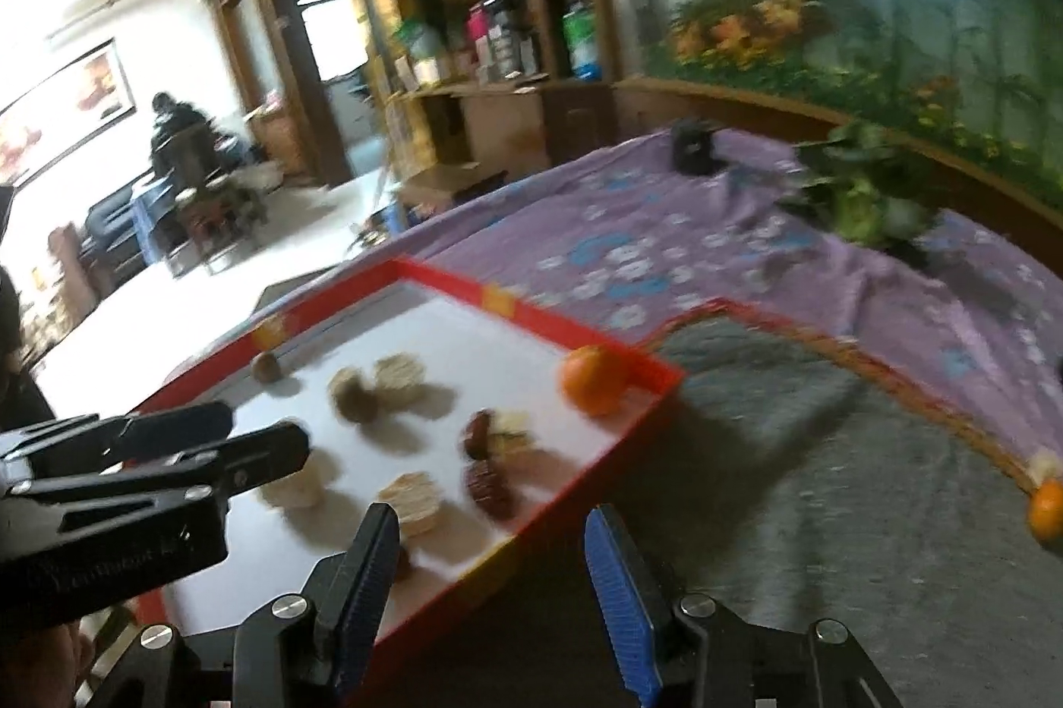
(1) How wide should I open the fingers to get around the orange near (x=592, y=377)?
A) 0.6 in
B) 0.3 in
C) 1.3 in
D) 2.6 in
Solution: C
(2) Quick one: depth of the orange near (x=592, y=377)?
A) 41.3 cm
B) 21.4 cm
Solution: B
